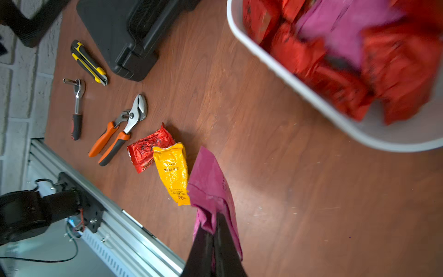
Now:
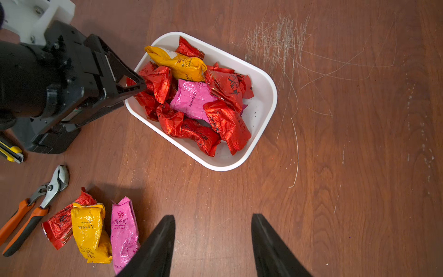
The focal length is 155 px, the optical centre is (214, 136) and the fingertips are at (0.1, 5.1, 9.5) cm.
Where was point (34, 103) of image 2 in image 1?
out of view
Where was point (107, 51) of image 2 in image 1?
out of view
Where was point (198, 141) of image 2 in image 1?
[341, 92]
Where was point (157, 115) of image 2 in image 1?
[282, 38]
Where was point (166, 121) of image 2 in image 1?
[297, 50]
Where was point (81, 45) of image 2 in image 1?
out of view
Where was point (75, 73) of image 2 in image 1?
out of view
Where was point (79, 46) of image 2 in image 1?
out of view
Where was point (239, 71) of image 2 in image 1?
out of view
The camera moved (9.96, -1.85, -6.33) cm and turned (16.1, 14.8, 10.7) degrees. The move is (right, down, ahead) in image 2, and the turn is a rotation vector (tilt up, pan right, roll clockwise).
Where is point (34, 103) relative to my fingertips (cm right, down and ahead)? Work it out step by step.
Match in image 1: out of view, so can't triangulate
Depth by eye ≈ 12.6 cm
Right of the camera ≈ -14.7 cm
Down from the camera ≈ -2.5 cm
Offset = (right, down, depth) - fingertips = (-14.7, -2.5, 12.6) - (0.1, 5.1, 9.5) = (-14.8, -7.6, 3.1) cm
Between the fingers? no
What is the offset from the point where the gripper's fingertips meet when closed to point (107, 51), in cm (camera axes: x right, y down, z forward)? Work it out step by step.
Match in image 1: out of view, so can't triangulate
Depth by eye ≈ 17.9 cm
Right of the camera ≈ -12.3 cm
Down from the camera ≈ -9.1 cm
Offset = (right, down, depth) - fingertips = (-12.3, -9.1, 17.9) - (0.1, 5.1, 9.5) = (-12.4, -14.2, 8.4) cm
Between the fingers? no
